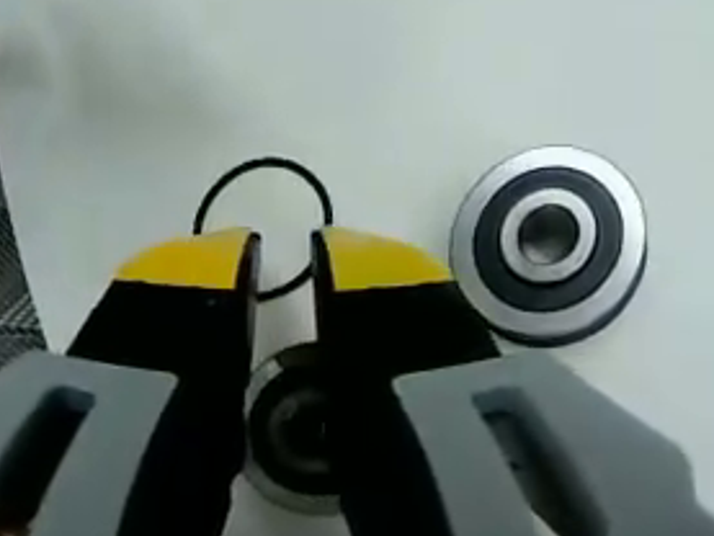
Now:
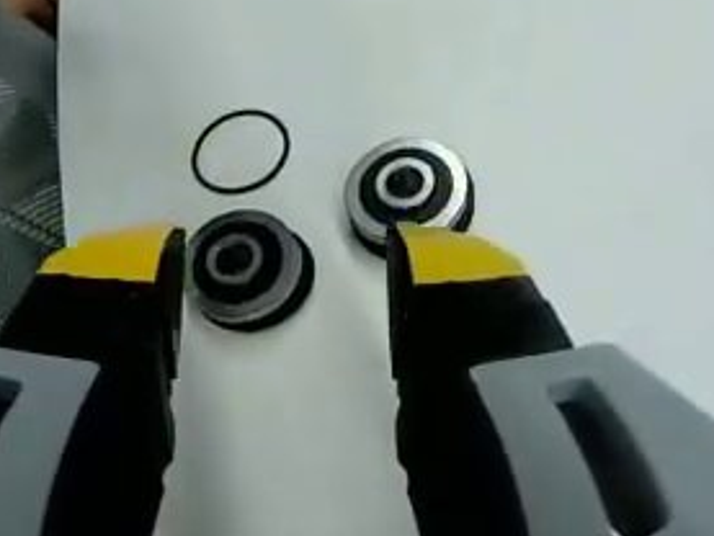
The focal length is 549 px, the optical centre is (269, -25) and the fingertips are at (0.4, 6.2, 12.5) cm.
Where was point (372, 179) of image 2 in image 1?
[493, 232]
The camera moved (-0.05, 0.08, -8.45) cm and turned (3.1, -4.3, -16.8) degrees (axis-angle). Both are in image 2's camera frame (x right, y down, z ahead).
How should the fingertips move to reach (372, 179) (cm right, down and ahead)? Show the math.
In image 1: (493, 232)
Lens distortion: too large to triangulate
Depth by eye ≈ 17.3 cm
Right of the camera ≈ 3.4 cm
Down from the camera ≈ 6.8 cm
From the fingertips = (right, down, depth) − fingertips = (3.4, 6.8, 17.3) − (0.4, 6.2, 12.5) = (3.0, 0.6, 4.8) cm
Between the fingers? no
